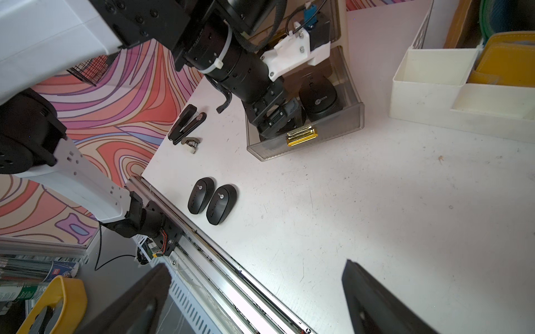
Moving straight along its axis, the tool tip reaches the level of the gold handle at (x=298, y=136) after 10.1 in.
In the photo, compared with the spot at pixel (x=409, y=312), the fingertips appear higher.
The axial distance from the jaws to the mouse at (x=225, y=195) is 12.2 in.
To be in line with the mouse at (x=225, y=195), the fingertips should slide 3.2 in left.
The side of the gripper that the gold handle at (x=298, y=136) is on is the right.
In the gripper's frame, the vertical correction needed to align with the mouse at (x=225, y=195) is 6.7 in down.
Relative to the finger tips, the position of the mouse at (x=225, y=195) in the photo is higher.
